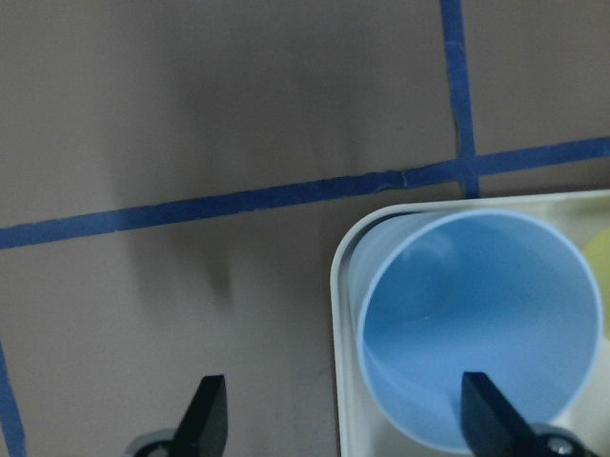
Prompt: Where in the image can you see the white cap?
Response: Not in view.

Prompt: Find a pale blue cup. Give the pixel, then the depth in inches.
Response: <477, 327>, 7.3 inches

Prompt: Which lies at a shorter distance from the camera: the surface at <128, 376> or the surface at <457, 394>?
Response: surface at <457, 394>

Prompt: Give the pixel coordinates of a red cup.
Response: Not in the image.

